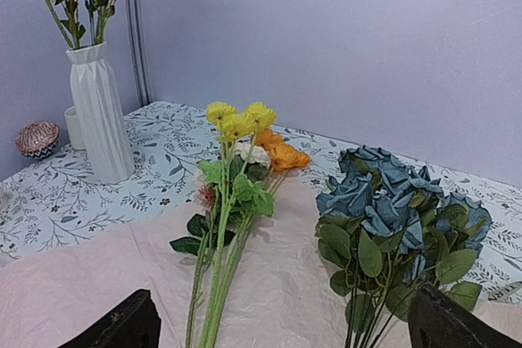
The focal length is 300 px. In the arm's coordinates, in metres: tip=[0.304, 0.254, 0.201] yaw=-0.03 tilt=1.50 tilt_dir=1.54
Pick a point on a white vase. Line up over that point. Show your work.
White vase: at (93, 78)
Spot straight below the gripper: below the picture
Offset right in the picture ≈ -0.282 m
Offset up in the picture ≈ 0.345 m
Picture right, in the arm's axes = (cos(yaw), sin(yaw)) = (cos(-0.03), sin(-0.03)) = (1.000, -0.030)
Picture up, in the arm's axes = (-sin(yaw), cos(yaw)) = (0.030, 1.000)
Move = offset right · picture right + offset up · picture up = -0.282 · (1.000, -0.030) + 0.345 · (0.030, 1.000) = (-0.272, 0.353) m
Target = tip + move = (0.304, 0.254) + (-0.272, 0.353) = (0.032, 0.607) m
Distance to move = √((-0.272)² + 0.353²) = 0.446 m
Lined up before moving (within 0.02 m)? 0.446 ≥ 0.02, so no
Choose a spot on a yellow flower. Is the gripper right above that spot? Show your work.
Yellow flower: at (218, 110)
Spot straight below the gripper: below the picture
Offset right in the picture ≈ -0.100 m
Offset up in the picture ≈ 0.397 m
Picture right, in the arm's axes = (cos(yaw), sin(yaw)) = (cos(-0.03), sin(-0.03)) = (1.000, -0.030)
Picture up, in the arm's axes = (-sin(yaw), cos(yaw)) = (0.030, 1.000)
Move = offset right · picture right + offset up · picture up = -0.100 · (1.000, -0.030) + 0.397 · (0.030, 1.000) = (-0.088, 0.400) m
Target = tip + move = (0.304, 0.254) + (-0.088, 0.400) = (0.216, 0.654) m
Distance to move = √((-0.088)² + 0.400²) = 0.410 m
Lined up (within 0.02 m)? 0.410 ≥ 0.02, so no
